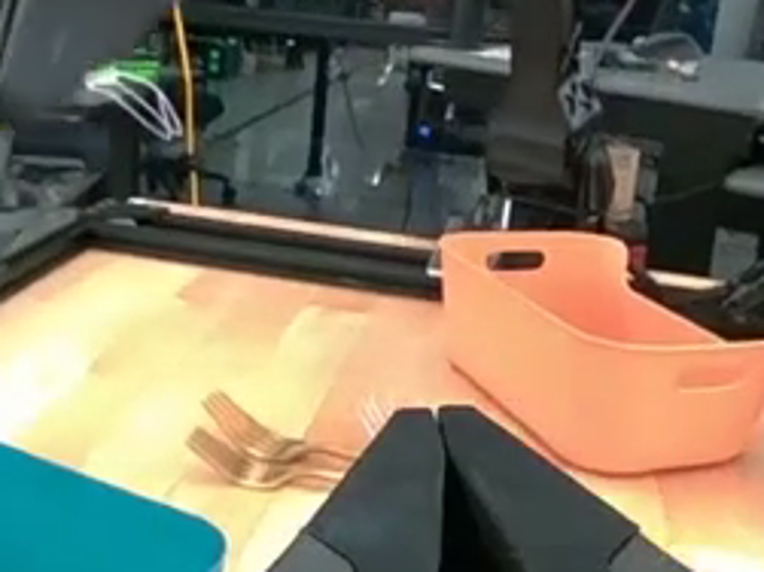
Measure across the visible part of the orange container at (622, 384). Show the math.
Actual size ~ 19.7 cm
Edges: (442, 279), (754, 429)
Size in pixels = sqrt((754 - 442)**2 + (429 - 279)**2) = 346 px
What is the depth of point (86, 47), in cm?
29.4
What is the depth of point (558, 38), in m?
0.667
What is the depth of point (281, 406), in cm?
56.6
